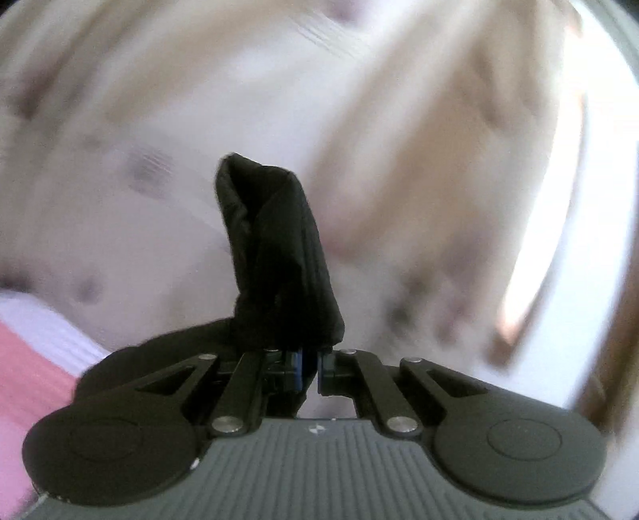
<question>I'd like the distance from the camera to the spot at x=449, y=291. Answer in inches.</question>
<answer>Roughly 16.8 inches.</answer>
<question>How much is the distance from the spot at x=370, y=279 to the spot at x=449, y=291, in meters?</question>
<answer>It comes to 0.129 meters.</answer>
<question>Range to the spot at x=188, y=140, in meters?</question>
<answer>It's about 0.409 meters away.</answer>
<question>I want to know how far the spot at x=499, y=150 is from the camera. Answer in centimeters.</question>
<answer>I'd say 45.2 centimeters.</answer>
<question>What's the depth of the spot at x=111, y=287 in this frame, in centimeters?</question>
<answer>That's 42.9 centimeters.</answer>
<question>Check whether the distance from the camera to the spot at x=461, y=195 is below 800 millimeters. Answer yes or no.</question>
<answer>yes</answer>
